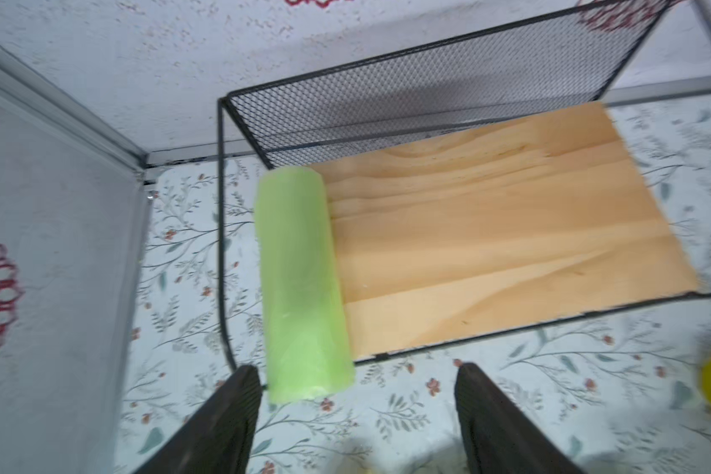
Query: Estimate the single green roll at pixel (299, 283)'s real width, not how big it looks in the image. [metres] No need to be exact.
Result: 0.05m
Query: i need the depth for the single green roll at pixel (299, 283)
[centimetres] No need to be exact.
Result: 17cm
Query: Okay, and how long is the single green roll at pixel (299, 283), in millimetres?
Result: 134mm
